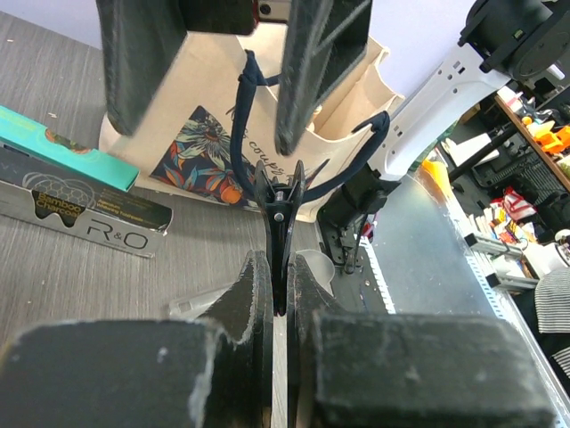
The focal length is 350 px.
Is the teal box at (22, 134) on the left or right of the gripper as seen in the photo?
left
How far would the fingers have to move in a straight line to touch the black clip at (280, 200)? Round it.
around 1 inch
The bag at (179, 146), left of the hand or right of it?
left
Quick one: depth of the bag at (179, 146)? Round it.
around 16 inches
